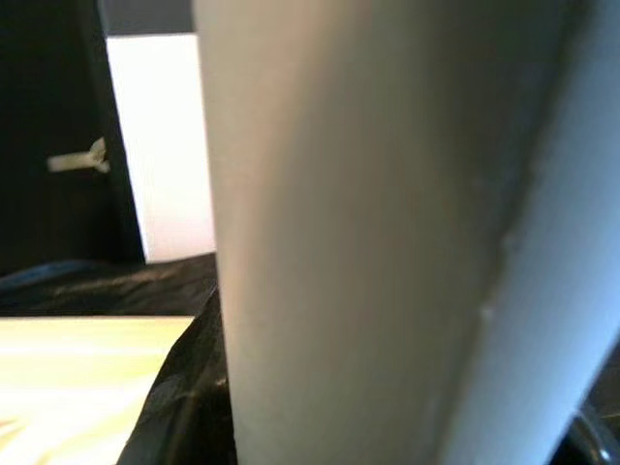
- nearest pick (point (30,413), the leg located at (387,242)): The leg located at (387,242).
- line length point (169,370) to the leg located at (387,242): 2in.
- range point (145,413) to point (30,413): 10in.
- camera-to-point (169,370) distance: 3in.
